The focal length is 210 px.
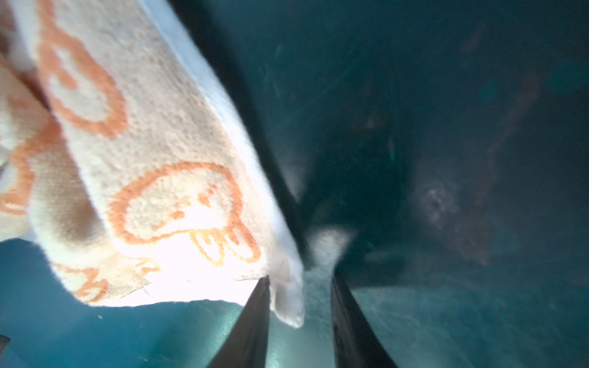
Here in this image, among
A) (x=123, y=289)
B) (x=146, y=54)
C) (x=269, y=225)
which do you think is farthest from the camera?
(x=123, y=289)

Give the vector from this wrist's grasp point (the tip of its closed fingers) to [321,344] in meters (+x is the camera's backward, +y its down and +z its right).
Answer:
(-0.022, 0.040, 0.016)

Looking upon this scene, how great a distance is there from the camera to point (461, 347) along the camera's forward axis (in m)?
0.089

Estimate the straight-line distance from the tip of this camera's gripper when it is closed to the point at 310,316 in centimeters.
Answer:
2.7

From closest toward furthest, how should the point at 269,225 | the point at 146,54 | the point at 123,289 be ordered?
1. the point at 146,54
2. the point at 269,225
3. the point at 123,289

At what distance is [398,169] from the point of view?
0.066 meters

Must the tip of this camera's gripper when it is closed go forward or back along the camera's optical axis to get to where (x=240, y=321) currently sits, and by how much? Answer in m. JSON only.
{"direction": "back", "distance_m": 0.026}

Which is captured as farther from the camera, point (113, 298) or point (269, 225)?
point (113, 298)

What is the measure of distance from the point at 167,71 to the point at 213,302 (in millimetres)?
125

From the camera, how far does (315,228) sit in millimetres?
84

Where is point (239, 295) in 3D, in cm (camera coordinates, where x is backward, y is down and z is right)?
(-10.2, 5.7, -2.7)

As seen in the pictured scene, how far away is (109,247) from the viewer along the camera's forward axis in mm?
100

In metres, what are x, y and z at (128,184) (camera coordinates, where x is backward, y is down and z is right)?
(-0.078, 0.004, -0.063)

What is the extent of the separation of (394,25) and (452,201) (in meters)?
0.052

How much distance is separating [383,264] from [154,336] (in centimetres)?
21.0

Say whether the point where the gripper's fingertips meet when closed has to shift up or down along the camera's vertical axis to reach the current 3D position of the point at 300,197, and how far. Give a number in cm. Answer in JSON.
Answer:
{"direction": "up", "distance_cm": 4.2}

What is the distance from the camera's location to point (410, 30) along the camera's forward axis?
0.052m

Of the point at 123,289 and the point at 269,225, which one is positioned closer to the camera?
the point at 269,225

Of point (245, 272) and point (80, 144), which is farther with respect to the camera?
point (245, 272)

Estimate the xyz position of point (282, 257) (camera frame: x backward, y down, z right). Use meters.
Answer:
(-0.085, 0.032, -0.005)

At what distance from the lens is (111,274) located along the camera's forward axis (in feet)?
0.349

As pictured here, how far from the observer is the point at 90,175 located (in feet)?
0.247

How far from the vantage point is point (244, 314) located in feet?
0.231

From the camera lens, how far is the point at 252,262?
0.292ft

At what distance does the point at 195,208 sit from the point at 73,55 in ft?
0.184

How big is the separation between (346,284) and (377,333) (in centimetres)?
3.8

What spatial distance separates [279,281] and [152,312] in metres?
0.139
